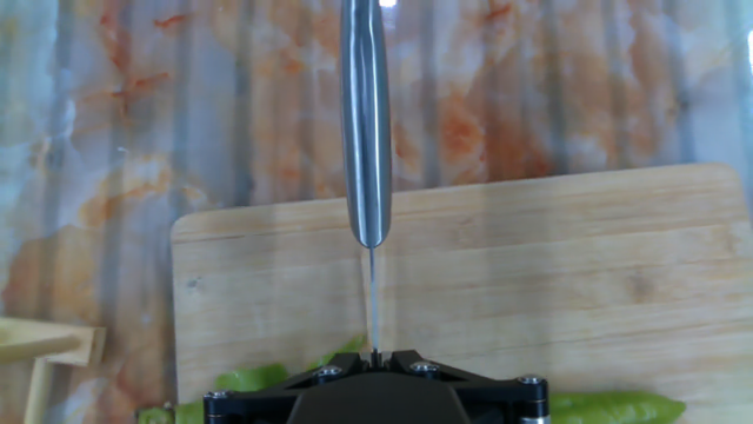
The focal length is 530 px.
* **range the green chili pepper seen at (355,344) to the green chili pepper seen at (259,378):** 56 millimetres
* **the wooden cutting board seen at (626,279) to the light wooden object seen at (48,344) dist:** 323 millimetres
